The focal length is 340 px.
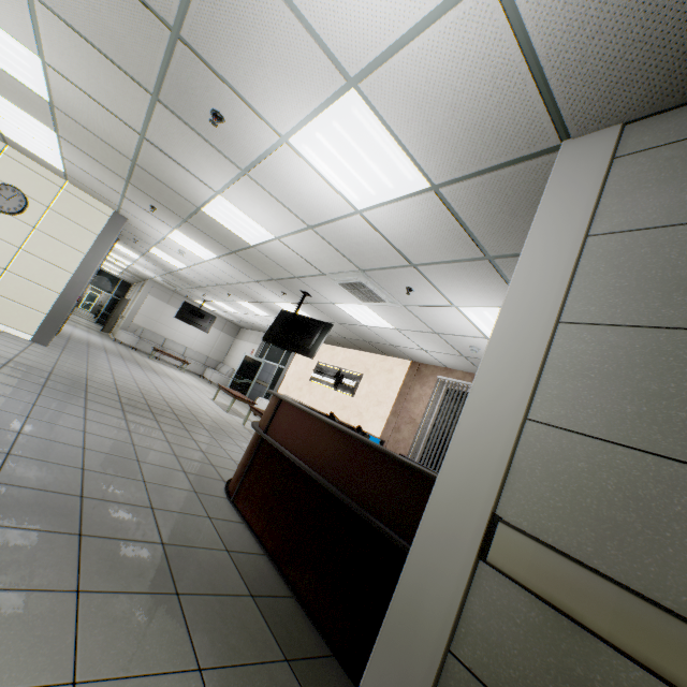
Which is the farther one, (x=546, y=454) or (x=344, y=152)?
(x=344, y=152)

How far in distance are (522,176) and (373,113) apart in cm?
114

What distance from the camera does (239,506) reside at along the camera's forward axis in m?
3.42

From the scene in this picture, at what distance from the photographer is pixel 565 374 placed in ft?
4.92

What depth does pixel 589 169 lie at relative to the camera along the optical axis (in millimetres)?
1839

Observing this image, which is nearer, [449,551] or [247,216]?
[449,551]

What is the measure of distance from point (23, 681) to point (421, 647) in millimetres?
1457

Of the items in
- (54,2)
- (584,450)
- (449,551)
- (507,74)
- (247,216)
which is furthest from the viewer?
(247,216)

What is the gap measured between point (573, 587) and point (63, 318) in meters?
9.35

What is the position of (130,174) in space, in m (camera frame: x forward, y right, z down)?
(5.42, -3.36, -2.67)

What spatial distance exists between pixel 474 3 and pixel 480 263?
2.25 m

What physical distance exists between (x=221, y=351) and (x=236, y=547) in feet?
56.3

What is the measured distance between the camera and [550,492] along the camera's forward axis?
135 centimetres

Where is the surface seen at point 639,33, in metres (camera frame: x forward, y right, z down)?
(1.48, 1.27, -1.33)

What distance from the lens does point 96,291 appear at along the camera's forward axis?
34.8m

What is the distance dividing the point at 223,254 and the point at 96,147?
2.75m

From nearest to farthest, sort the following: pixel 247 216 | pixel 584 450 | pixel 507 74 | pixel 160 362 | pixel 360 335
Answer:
pixel 584 450 → pixel 507 74 → pixel 247 216 → pixel 360 335 → pixel 160 362

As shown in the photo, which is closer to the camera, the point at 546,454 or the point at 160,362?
the point at 546,454

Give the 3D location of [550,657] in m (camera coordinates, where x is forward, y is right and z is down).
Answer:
(1.14, 0.69, 1.04)

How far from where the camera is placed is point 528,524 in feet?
4.43

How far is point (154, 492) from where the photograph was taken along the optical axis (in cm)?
304

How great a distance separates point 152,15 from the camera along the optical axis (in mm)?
2457

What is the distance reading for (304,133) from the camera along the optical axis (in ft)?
9.55
